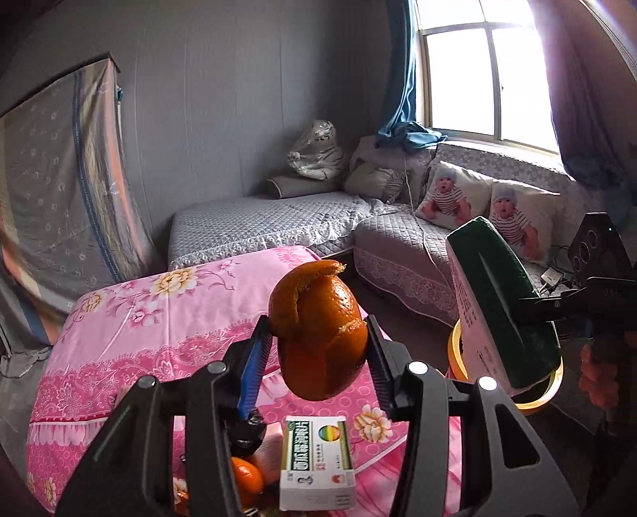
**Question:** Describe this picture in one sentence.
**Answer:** A black gripper holds an orange fruit with its peel partly loosened above a table with a pink floral cloth, while another gripper on the right holds a green and white object over a yellow-rimmed container, with a sofa and a bright window behind.

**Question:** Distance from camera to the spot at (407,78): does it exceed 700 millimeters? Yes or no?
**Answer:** Yes.

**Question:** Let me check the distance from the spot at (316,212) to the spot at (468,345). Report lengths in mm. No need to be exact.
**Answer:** Looks like 1296 millimeters.

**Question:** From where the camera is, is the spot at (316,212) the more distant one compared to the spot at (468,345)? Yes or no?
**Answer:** Yes.

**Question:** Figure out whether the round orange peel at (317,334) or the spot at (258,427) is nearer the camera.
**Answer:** The round orange peel at (317,334) sits closer.

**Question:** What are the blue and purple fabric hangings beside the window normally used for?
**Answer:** They are curtains, used to block light and give privacy.

